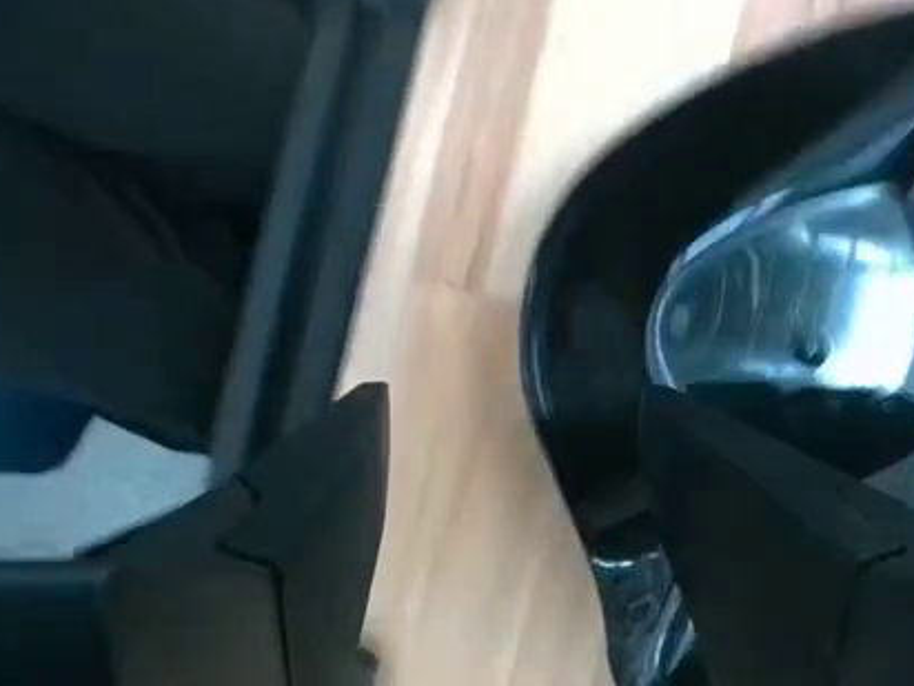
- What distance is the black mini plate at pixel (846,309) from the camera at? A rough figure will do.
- approx. 11 cm
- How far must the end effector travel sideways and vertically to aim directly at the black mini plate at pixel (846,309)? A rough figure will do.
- right: 5 cm, then up: 2 cm
